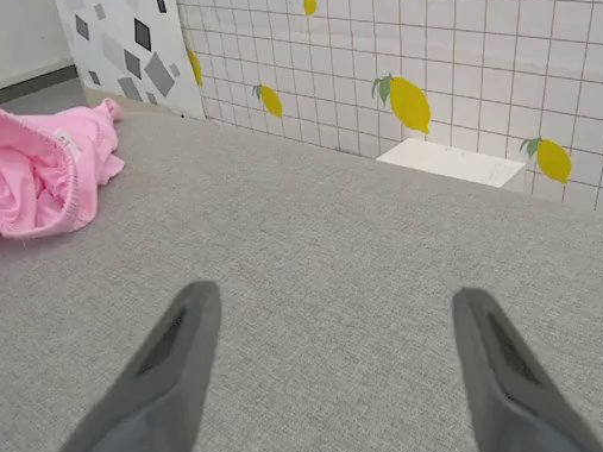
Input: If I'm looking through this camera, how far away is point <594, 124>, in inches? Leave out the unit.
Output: 28.9
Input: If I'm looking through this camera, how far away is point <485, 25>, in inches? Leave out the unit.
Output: 30.3
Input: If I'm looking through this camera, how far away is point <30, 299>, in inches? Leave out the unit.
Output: 12.6
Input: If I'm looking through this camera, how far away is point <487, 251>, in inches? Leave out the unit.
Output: 12.3
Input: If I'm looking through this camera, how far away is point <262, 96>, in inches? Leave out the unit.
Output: 44.0
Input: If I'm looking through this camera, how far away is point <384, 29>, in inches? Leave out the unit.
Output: 34.5
